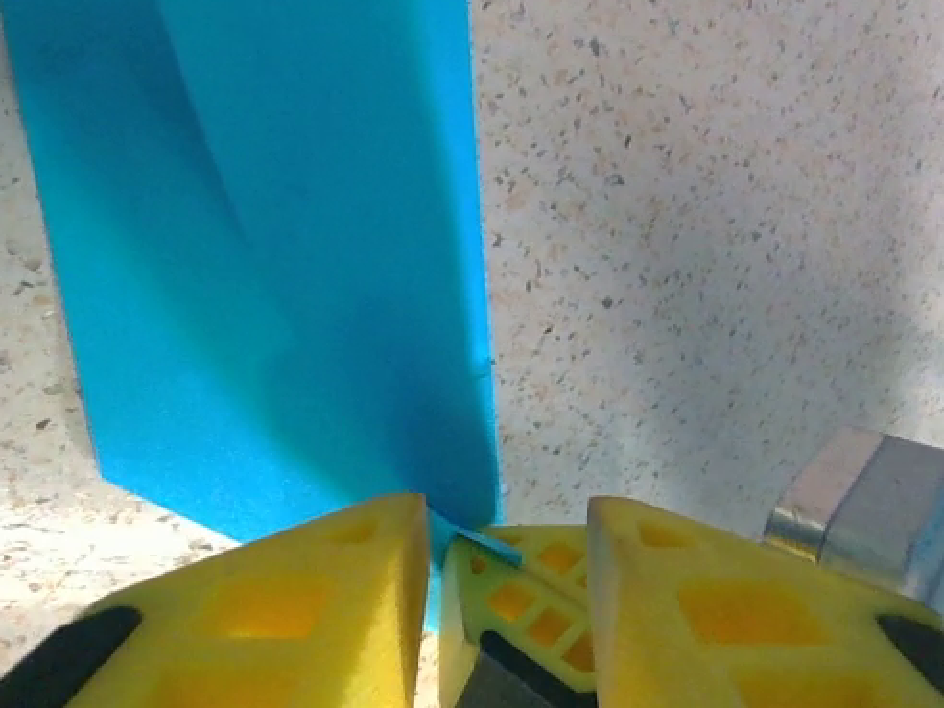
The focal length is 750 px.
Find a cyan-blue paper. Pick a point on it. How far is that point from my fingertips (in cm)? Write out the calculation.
Where the fingertips would meet: pixel (505, 536), depth: about 9.3 cm
Cyan-blue paper: pixel (250, 133), depth: about 15.6 cm
Ahead = object depth - fingertip depth = 15.6 - 9.3 = 6.3 cm
Right of the fingertips: about -5.2 cm
Down from the fingertips: about -6.1 cm
Total distance = sqrt(ahead^2 + right^2 + down^2) = sqrt(6.3^2 + (-5.2)^2 + (-6.1)^2) = 10.2 cm
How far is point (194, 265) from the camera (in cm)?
15.5
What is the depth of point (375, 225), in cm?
17.6
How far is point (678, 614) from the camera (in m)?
0.065
